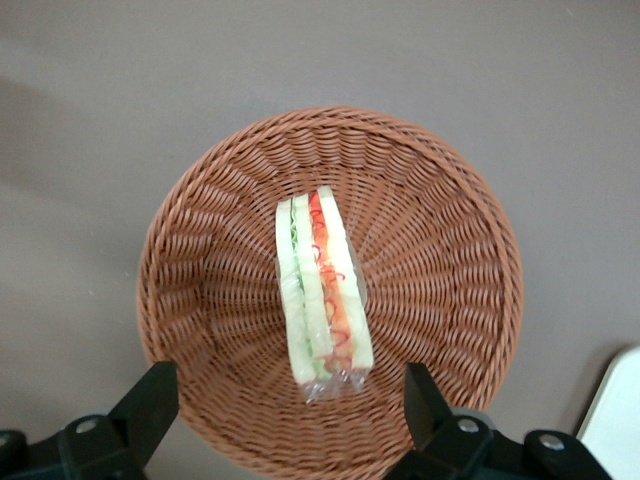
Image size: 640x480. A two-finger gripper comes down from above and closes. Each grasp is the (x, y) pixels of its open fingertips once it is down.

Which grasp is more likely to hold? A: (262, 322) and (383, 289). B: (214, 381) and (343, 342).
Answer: A

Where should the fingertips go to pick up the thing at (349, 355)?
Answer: [[270, 315], [375, 295]]

